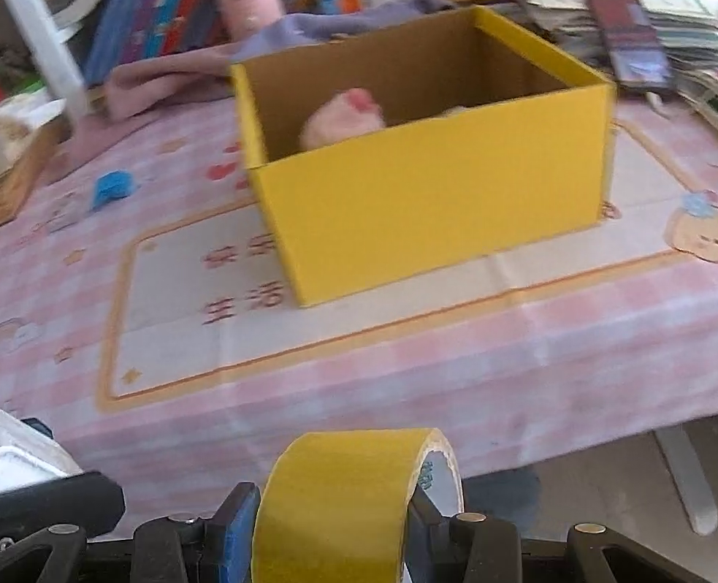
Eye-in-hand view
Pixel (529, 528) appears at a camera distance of 905 mm.
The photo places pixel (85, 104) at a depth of 750 mm.
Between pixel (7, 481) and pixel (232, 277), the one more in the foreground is pixel (7, 481).
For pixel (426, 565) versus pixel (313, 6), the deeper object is pixel (313, 6).
